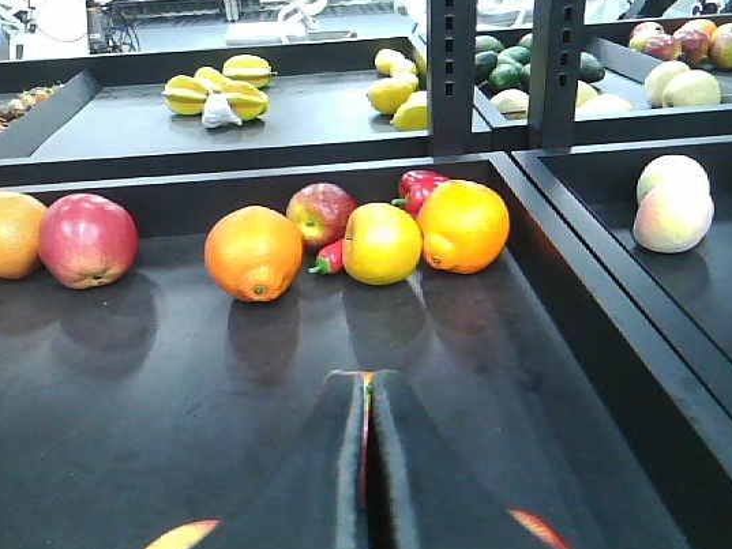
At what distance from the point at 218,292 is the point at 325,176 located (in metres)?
0.20

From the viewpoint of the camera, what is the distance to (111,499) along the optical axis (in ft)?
1.50

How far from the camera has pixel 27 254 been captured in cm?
72.1

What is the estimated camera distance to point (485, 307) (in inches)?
25.28

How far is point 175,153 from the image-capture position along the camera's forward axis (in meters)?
0.89

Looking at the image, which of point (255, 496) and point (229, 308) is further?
point (229, 308)

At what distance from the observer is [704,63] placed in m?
1.40

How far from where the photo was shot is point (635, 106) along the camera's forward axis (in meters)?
1.18

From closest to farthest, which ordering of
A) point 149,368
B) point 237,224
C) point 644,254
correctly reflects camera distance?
point 149,368, point 237,224, point 644,254

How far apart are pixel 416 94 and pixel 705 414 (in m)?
0.87

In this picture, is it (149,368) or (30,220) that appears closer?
(149,368)

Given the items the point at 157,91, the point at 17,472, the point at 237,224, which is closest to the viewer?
the point at 17,472

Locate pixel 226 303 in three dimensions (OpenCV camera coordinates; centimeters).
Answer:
(-13.8, 2.9, 68.0)

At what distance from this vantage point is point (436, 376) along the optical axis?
55.5cm

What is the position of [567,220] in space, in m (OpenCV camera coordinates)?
(0.196, -0.053, 0.655)

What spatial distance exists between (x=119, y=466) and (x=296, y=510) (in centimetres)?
45.4

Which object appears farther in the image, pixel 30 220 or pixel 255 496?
pixel 30 220

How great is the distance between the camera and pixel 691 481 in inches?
15.36

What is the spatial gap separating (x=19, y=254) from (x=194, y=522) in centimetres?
41.5

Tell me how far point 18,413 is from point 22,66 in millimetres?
1186

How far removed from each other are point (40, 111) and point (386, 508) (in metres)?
1.32

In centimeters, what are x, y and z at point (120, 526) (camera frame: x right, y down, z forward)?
(-15.4, 15.9, 43.8)

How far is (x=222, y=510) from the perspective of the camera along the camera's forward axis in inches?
17.52
